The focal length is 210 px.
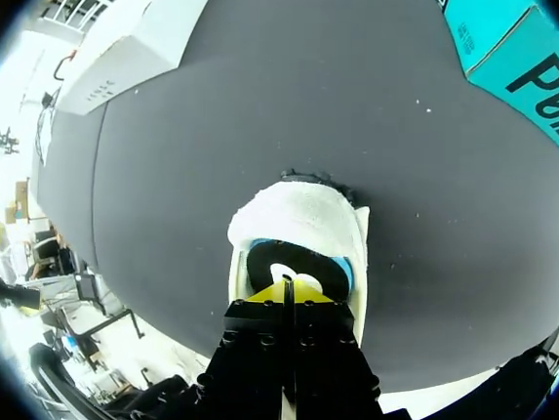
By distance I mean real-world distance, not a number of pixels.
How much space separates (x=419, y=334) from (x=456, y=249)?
4.00 inches

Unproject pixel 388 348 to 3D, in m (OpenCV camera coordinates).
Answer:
(0.118, 0.155, 0.167)

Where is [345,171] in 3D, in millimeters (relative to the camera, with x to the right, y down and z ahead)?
(57, -33, 170)

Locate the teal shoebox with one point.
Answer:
[523, 64]

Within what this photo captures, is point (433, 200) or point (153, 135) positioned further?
point (153, 135)

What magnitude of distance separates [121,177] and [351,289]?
33.7 centimetres

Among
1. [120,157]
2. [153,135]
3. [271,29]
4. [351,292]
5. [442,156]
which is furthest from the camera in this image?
[120,157]

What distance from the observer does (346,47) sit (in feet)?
0.516

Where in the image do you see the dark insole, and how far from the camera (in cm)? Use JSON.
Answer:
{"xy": [308, 259], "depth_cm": 10.7}

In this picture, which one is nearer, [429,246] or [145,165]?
[429,246]

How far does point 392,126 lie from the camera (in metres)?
0.155

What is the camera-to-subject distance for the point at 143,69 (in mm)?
196

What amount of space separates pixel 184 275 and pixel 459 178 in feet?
1.048

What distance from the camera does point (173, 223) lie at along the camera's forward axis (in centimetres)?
22.3

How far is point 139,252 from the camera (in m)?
0.249

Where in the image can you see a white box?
(122,50)

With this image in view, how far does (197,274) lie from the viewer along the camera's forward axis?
8.63 inches

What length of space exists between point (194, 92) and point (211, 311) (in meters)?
0.263

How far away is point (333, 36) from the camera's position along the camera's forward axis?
0.522 ft

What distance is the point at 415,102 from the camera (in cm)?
14.6
